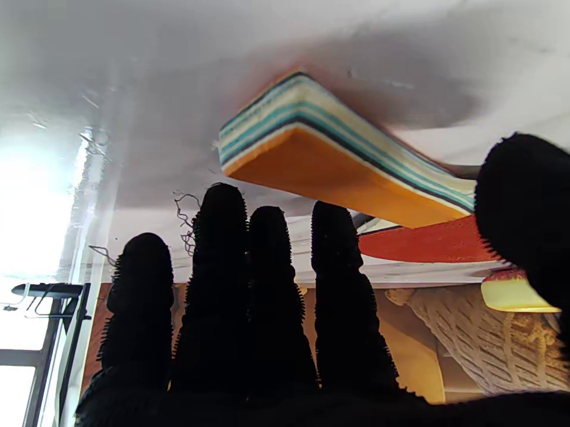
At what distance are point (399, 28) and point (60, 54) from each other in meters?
0.073

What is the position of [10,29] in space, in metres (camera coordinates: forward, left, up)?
(0.063, 0.056, 0.037)

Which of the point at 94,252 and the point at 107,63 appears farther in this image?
the point at 94,252

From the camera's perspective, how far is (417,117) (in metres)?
0.092

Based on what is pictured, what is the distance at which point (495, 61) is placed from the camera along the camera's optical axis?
0.073 metres

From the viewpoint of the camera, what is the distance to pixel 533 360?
1.537 ft

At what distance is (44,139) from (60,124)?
13 mm

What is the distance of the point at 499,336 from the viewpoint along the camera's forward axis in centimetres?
48.7

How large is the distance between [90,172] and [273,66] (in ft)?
0.295

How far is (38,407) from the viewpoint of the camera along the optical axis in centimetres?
261.1

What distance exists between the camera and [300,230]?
0.197 metres

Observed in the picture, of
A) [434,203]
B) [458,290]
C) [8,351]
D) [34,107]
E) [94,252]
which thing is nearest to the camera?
[34,107]

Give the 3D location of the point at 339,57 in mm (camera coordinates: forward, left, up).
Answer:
(72, -12, 34)

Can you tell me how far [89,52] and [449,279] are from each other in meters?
0.417

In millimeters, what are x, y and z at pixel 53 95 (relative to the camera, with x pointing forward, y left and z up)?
(82, 60, 31)

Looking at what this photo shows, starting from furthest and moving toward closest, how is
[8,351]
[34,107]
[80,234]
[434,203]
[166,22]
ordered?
1. [8,351]
2. [80,234]
3. [434,203]
4. [34,107]
5. [166,22]

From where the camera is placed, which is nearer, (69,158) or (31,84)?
(31,84)

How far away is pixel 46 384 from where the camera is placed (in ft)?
8.800

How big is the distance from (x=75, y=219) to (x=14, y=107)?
0.350 ft

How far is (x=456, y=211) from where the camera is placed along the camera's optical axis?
0.398ft

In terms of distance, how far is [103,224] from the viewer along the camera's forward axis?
187 mm

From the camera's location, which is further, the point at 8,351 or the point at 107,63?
the point at 8,351

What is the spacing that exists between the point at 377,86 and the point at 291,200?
7.7 centimetres
